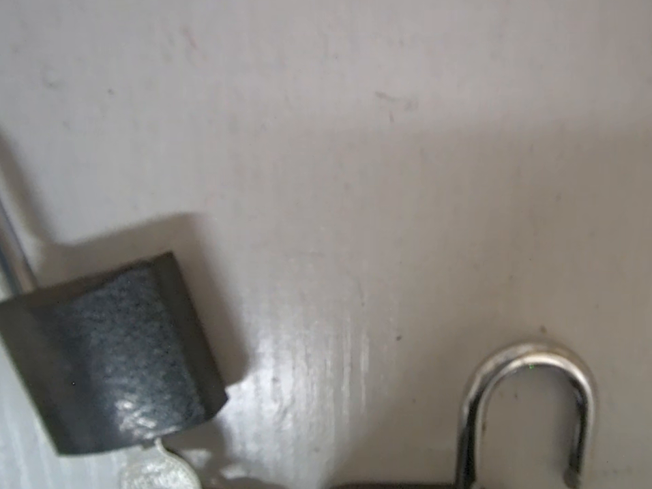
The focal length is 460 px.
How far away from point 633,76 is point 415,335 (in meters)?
0.06

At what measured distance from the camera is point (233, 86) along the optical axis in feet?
0.27

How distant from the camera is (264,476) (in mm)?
96

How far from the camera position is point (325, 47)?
3.03 inches

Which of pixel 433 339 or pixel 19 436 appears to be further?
pixel 19 436

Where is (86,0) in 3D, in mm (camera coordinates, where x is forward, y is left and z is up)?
(84, 36, 35)

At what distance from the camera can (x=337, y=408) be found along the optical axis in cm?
9.0

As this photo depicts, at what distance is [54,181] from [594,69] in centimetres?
9.4

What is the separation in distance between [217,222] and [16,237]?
0.04 metres

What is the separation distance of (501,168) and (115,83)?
0.214ft

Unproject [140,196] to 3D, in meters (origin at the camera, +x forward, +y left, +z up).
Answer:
(0.089, 0.031, 0.007)

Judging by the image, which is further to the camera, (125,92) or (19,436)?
(19,436)

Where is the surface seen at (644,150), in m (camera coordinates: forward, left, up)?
(0.069, -0.053, 0.015)

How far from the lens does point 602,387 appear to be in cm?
7.7

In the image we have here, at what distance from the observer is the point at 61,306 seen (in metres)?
0.09

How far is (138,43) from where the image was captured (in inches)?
3.28

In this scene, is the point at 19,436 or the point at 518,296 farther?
the point at 19,436

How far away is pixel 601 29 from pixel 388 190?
0.136ft

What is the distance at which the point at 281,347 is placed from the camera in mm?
90

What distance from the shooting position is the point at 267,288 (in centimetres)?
8.8
